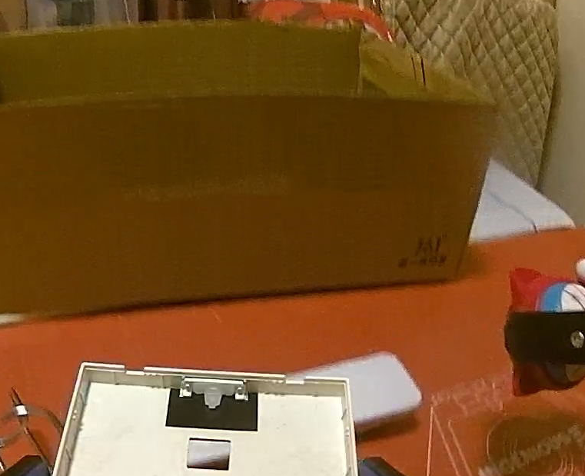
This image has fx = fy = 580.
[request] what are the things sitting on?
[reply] a reddish-orange surface
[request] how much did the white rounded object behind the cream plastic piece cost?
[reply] can't tell from the photo
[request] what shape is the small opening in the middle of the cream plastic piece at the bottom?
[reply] roughly rectangular
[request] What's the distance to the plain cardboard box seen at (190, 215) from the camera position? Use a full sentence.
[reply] The plain cardboard box seen at (190, 215) sits 12.1 inches from the camera.
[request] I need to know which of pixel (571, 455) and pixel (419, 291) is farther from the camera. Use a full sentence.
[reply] Comparing pixel (419, 291) and pixel (571, 455), the more distant object is pixel (419, 291).
